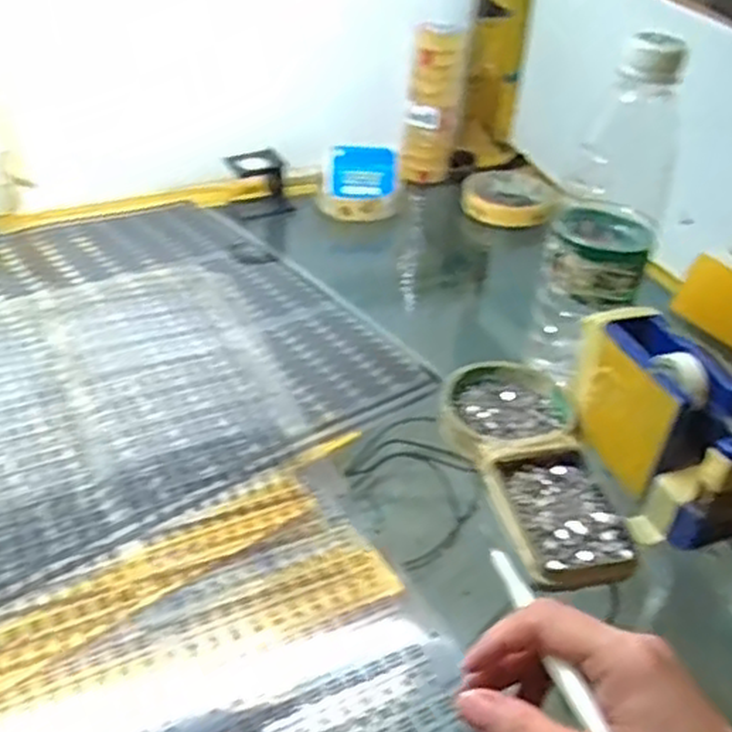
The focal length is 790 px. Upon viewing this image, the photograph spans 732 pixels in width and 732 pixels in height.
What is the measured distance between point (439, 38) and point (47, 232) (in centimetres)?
39.9

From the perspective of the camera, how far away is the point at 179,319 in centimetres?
57.8

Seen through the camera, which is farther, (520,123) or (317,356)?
(520,123)

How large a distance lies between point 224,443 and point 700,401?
10.68 inches

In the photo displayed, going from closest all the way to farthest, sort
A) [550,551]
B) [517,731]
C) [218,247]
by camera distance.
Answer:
[517,731], [550,551], [218,247]

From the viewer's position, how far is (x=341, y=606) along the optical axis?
0.381 m

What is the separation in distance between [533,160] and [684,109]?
263mm

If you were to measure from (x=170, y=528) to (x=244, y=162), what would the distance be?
0.421 m

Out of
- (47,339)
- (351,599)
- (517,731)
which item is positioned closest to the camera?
(517,731)

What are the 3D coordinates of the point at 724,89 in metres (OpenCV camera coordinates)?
(0.267, -0.206, 0.591)

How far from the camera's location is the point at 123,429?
18.91 inches

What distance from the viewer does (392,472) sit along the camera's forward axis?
0.710 meters

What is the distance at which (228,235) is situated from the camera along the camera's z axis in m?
0.717

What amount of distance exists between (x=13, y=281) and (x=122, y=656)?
35.8cm

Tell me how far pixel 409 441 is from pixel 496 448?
239 millimetres

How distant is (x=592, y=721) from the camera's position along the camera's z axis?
30.8 cm

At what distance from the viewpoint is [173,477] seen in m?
0.451

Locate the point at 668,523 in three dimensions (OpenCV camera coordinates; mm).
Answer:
(170, 88, 441)

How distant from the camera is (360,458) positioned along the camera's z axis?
0.718m

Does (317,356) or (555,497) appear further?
(317,356)

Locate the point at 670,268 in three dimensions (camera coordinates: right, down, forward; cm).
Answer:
(27.5, -8.8, 71.2)

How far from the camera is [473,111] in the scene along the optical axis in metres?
0.923

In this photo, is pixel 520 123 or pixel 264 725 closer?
pixel 264 725
